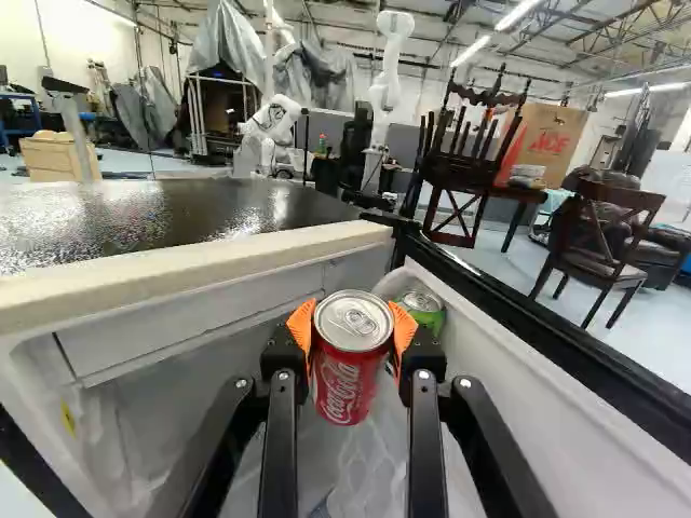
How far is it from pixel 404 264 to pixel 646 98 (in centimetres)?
432.8

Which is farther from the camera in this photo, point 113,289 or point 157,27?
point 157,27

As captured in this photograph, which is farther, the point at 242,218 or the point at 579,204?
the point at 579,204

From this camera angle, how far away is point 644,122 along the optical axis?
294.0 centimetres

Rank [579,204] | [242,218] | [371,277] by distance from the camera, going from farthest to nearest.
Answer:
[579,204]
[371,277]
[242,218]

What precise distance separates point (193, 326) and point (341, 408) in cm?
23.0

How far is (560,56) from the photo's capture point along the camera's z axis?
18.855ft

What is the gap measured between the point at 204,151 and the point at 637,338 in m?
6.37

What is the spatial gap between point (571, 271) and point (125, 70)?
9.19 m

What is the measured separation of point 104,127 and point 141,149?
753mm

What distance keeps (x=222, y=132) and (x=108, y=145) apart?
2953 millimetres

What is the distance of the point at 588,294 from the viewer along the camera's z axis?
2.20 meters

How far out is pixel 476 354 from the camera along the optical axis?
11.55 inches

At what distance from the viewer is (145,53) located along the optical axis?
588.6 cm

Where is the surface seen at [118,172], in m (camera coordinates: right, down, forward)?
(-3.492, -1.434, 3.711)

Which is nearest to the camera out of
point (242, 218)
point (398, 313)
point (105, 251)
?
point (398, 313)

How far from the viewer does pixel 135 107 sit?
17.984 ft

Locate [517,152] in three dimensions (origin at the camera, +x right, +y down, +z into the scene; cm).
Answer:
(134.3, -97.7, 213.9)

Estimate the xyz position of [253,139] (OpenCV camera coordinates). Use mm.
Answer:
(-1090, -1374, 2714)

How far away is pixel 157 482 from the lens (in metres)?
0.40

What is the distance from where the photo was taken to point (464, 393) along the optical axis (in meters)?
0.12

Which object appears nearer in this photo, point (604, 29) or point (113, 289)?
point (113, 289)

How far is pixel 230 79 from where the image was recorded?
395.3 cm
